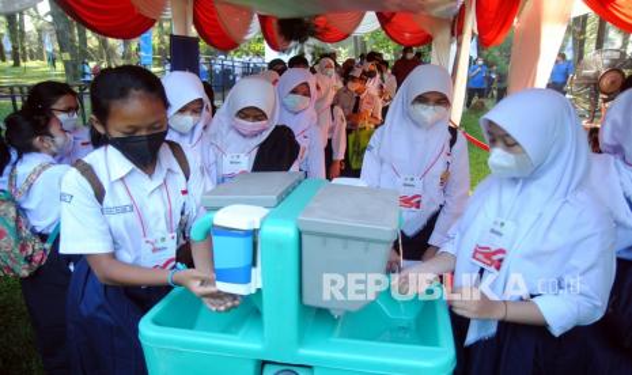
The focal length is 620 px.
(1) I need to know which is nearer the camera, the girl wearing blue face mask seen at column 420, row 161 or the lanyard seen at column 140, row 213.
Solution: the lanyard
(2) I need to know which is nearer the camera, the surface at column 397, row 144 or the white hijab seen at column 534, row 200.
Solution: the white hijab seen at column 534, row 200
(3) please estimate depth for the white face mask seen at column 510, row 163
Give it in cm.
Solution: 148.2 cm
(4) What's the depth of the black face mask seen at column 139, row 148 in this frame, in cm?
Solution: 142.1 cm
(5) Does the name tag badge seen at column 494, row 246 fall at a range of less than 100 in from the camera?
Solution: yep
